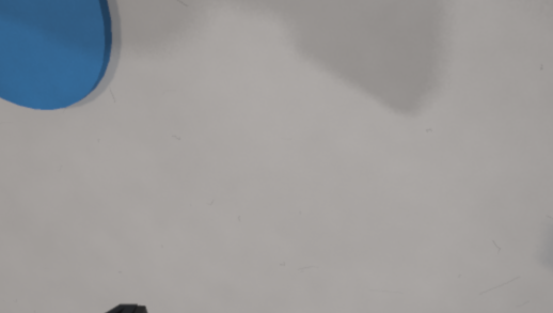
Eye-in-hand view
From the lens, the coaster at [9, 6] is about 20.9 centimeters away.
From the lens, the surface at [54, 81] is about 22.0 centimeters away.
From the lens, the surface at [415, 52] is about 15.8 centimeters away.
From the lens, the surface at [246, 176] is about 21.1 centimeters away.
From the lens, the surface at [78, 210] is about 26.5 centimeters away.
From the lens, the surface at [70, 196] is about 26.1 centimeters away.
